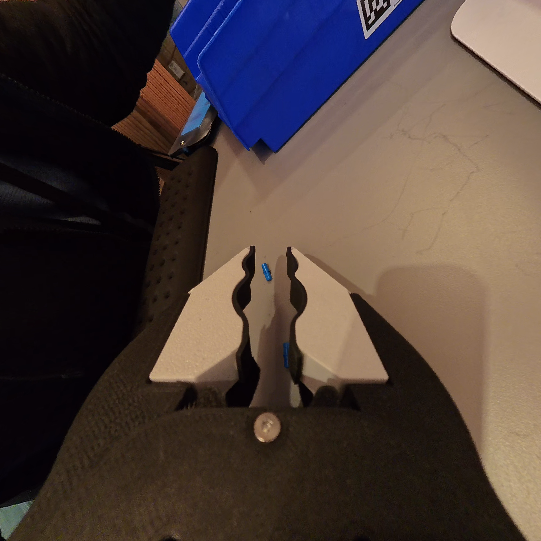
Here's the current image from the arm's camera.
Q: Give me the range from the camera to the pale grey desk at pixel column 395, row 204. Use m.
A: about 0.148 metres
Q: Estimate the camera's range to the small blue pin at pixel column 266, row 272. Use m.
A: about 0.187 metres
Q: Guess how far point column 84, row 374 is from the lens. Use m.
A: about 0.218 metres
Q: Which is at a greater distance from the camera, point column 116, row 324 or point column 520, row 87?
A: point column 116, row 324
